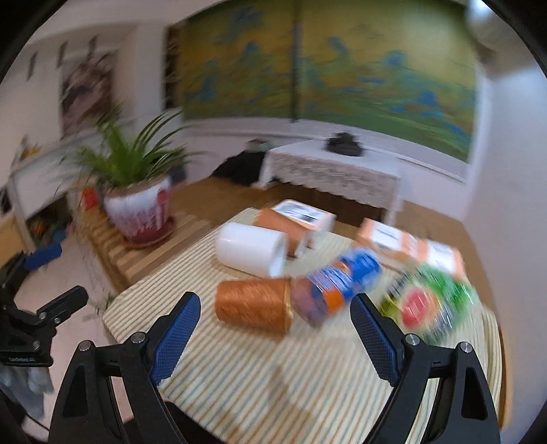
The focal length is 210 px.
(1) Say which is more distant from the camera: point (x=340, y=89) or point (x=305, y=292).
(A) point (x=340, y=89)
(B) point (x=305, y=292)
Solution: A
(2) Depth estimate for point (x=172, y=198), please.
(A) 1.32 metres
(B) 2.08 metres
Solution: A
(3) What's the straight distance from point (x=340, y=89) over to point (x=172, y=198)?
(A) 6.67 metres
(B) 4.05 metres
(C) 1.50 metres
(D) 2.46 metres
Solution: C
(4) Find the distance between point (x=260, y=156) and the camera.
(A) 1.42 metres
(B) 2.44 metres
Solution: A
